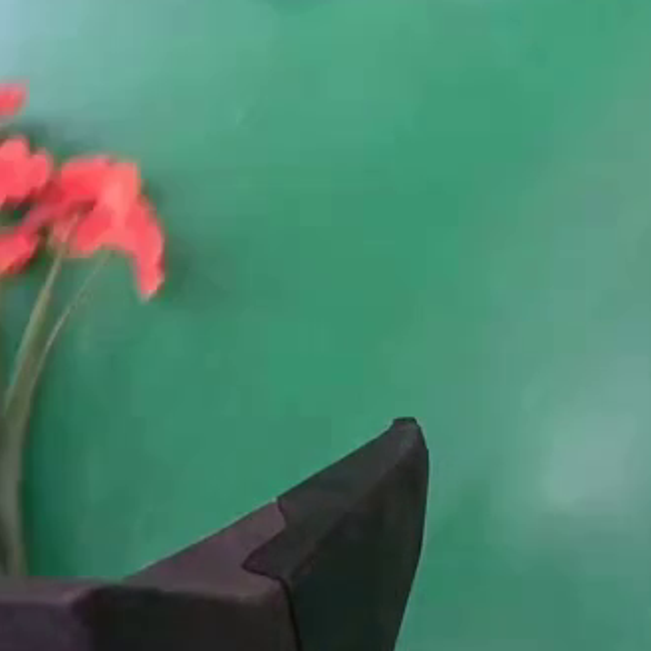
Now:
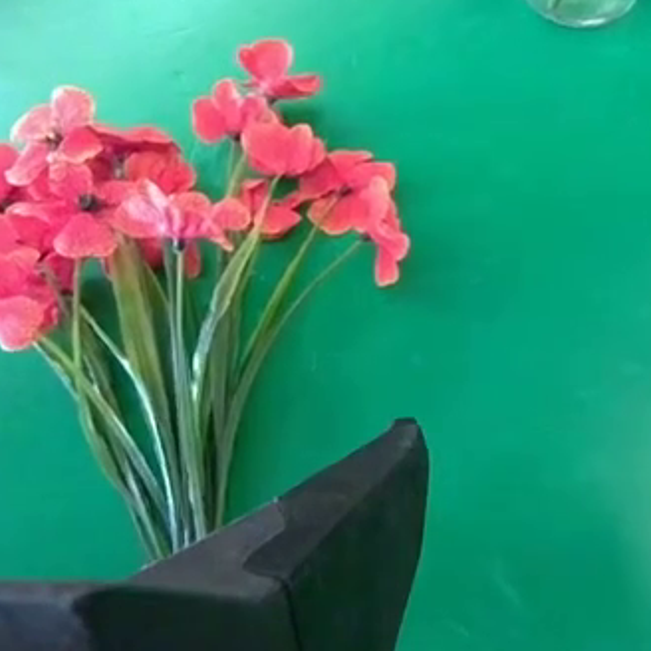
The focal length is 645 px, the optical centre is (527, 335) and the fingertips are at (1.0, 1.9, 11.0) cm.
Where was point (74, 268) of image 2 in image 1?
out of view
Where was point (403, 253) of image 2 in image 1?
[155, 256]
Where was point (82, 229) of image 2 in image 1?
out of view
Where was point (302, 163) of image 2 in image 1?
[26, 184]
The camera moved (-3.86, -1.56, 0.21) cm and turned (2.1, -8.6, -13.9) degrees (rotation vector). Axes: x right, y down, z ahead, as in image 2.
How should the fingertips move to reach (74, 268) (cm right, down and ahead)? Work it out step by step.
Match in image 1: out of view, so can't triangulate
Estimated depth ≈ 22.7 cm
Right of the camera ≈ -16.2 cm
Down from the camera ≈ -2.4 cm
From the fingertips = (right, down, depth) − fingertips = (-16.2, -2.4, 22.7) − (1.0, 1.9, 11.0) = (-17.2, -4.3, 11.7) cm
Between the fingers? no
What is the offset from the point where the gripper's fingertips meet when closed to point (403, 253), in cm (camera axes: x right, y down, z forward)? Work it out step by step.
Match in image 1: (155, 256)
Lens distortion: small
Corrected for the turn = (155, 256) rotated by (-2.1, 8.6, 13.9) degrees = (300, 215)
Shift in x = 300 − 403 = -103 px
Pixels from centre = 300 − 527 = -227 px
Depth = (focal length × move right − pixels from centre × move ahead) ÷ shift = (645 × (-3.86) − (-227) × 0.21) ÷ (-103) = (-2489.7 − (-47.67)) ÷ (-103) = -2442.03 ÷ (-103) = 23.7 cm
Right of the camera = (x − centre x) × depth ÷ focal length = (403 − 527) × 23.7 ÷ 645 = -4.6 cm
Down from the camera = (y − centre y) × depth ÷ focal length = (253 − 335) × 23.7 ÷ 645 = -3.0 cm
From the fingertips = (right, down, depth) − fingertips = (-4.6, -3.0, 23.7) − (1.0, 1.9, 11.0) = (-5.6, -4.9, 12.7) cm
Between the fingers? no
